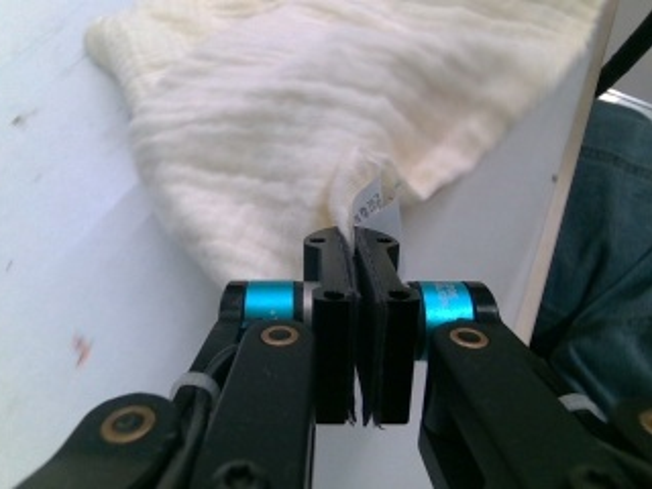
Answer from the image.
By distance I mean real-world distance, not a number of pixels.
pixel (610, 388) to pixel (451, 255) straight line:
15.3 cm
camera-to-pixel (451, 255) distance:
19.7 cm
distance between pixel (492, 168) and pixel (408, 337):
16.9 cm
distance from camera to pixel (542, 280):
20.0 cm
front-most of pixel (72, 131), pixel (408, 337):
pixel (408, 337)
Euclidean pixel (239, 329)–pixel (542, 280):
16.3 cm
